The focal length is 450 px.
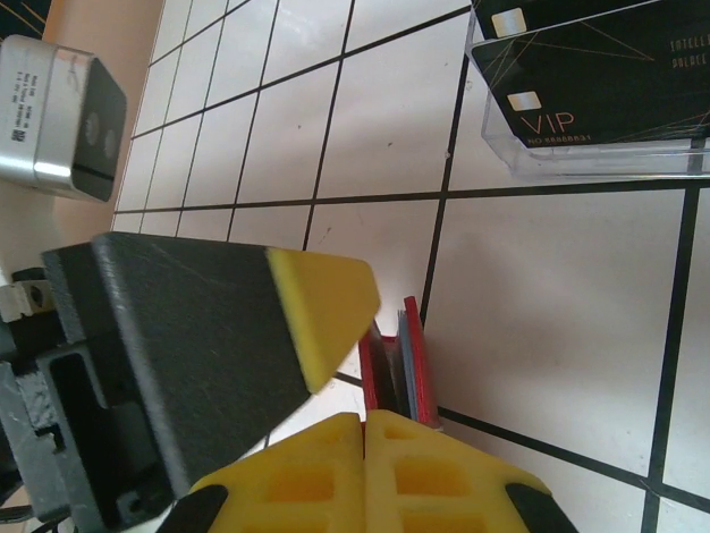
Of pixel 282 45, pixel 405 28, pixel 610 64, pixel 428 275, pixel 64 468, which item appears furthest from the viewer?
pixel 282 45

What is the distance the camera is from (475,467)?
0.218 feet

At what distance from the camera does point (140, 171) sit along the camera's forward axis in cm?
53.8

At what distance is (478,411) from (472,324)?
0.119 ft

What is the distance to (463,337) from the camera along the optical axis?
0.198m

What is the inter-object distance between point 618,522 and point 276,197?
26.3 centimetres

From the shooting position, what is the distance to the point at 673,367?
143 mm

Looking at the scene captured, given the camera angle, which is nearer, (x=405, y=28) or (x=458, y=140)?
(x=458, y=140)

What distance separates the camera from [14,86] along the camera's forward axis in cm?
12.7

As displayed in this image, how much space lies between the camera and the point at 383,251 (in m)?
0.240

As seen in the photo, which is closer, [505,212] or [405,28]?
[505,212]

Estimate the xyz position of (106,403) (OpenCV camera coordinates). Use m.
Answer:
(-0.053, 0.029, 0.093)

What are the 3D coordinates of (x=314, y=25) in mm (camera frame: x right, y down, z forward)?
(-30, -177, 330)

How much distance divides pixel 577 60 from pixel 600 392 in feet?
0.367

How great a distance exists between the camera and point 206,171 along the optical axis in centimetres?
41.0

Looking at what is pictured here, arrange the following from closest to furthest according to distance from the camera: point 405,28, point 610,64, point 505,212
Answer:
1. point 610,64
2. point 505,212
3. point 405,28

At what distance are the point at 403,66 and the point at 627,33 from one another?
0.482 ft

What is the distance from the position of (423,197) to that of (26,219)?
6.51 inches

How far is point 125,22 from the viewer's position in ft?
2.071

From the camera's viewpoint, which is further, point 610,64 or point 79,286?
point 610,64

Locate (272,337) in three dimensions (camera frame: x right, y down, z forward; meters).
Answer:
(-0.018, 0.016, 0.099)

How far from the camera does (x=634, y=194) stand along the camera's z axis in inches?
6.34

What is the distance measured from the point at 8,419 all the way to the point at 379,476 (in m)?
0.096
